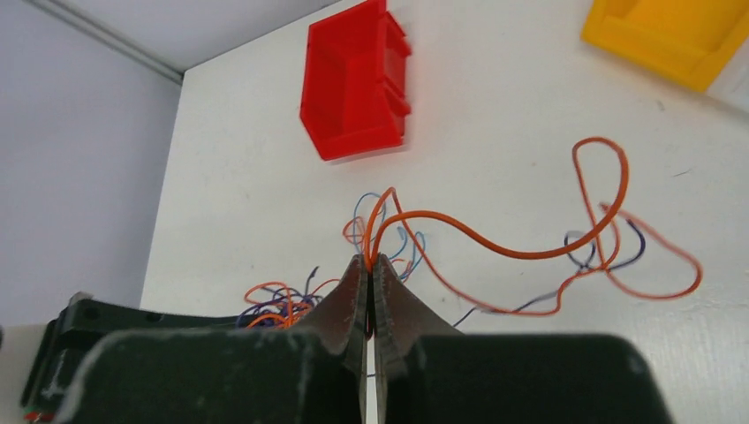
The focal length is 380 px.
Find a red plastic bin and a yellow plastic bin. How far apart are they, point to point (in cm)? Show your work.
Red plastic bin: pixel (354, 109), depth: about 53.5 cm
Yellow plastic bin: pixel (677, 43), depth: about 31.2 cm
Difference across the image: about 27.9 cm
Depth difference = 53.5 - 31.2 = 22.3 cm
Straight-line distance = sqrt(difference across the image^2 + depth difference^2) = sqrt(27.9^2 + 22.3^2) = 35.7 cm
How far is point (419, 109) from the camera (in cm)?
48.3
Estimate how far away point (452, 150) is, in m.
0.447
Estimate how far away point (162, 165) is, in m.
0.800
